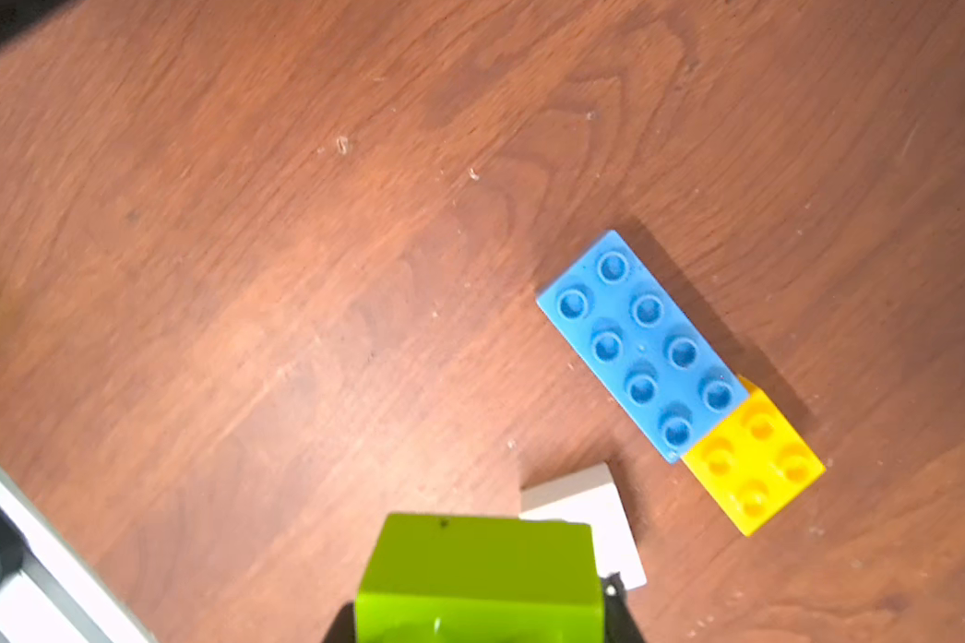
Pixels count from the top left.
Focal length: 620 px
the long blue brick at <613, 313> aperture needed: 3.1 centimeters.
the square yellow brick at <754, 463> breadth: 3.1 centimeters.
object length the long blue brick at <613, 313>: 6.3 centimeters.
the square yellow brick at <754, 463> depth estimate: 19.0 centimeters.
